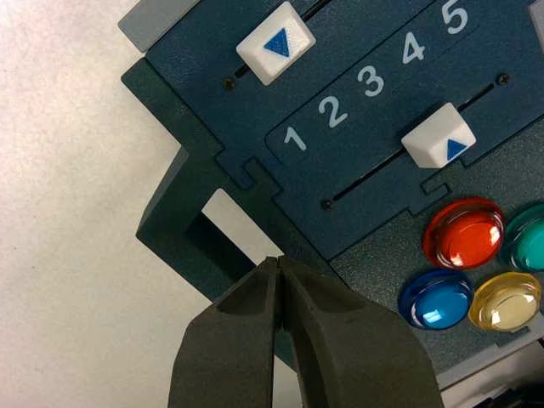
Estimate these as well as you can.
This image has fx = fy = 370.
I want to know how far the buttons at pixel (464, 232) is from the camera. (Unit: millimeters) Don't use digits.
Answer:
One hundred forty-seven millimetres.
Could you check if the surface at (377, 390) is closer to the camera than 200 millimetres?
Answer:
Yep.
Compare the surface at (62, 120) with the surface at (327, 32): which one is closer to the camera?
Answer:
The surface at (327, 32).
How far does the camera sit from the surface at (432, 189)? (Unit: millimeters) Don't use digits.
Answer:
One hundred forty-seven millimetres.
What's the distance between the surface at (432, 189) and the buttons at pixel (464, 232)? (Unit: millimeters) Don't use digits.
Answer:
Twenty-one millimetres.
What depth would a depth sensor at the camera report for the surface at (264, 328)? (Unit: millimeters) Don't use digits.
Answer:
Eighty-two millimetres.
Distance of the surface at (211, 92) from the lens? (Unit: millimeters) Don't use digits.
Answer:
One hundred twenty-two millimetres.
